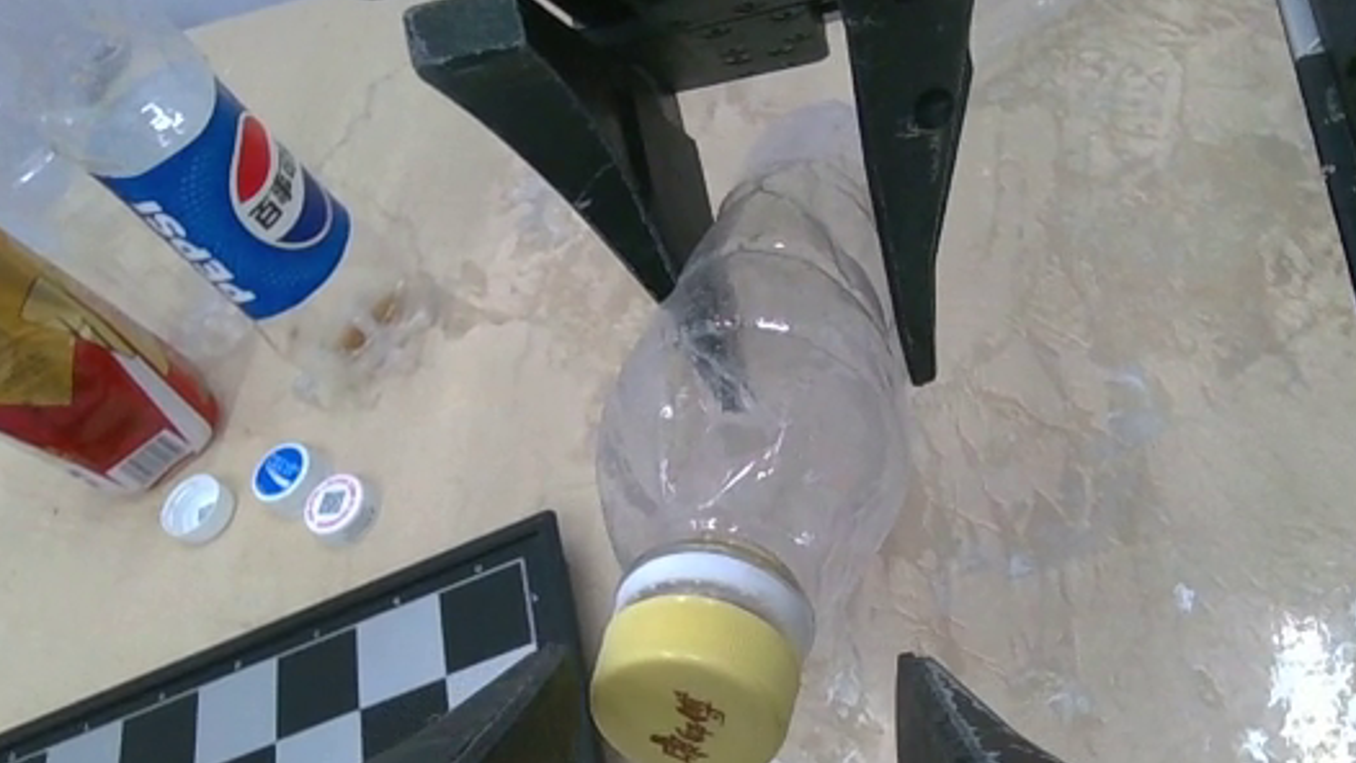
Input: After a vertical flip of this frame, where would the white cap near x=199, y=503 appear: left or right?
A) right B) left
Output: B) left
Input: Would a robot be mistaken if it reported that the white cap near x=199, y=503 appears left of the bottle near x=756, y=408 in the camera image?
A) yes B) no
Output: B) no
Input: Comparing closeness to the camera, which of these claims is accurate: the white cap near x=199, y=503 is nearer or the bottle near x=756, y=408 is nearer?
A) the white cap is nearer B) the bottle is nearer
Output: B) the bottle is nearer
